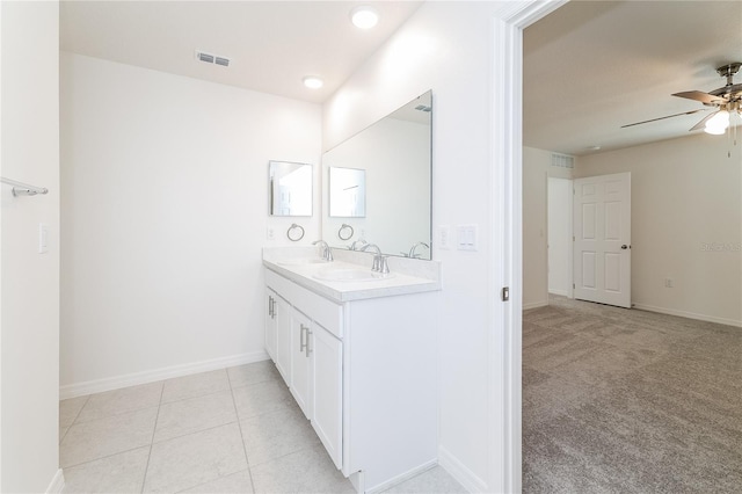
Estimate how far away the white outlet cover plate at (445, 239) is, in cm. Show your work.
Opposite edges: (444, 225), (444, 250)
Actual size ≈ 12.4 cm
Apparent size = 250 - 225 = 25 px
Focal length ≈ 330 px
Depth = focal length · actual size / apparent size = 330 · 12.4 / 25 = 163.7 cm
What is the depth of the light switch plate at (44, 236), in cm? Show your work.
Opposite edges: (43, 223), (43, 253)
Actual size ≈ 12.5 cm
Apparent size = 253 - 223 = 30 px
Depth = focal length · actual size / apparent size = 330 · 12.5 / 30 = 137.5 cm
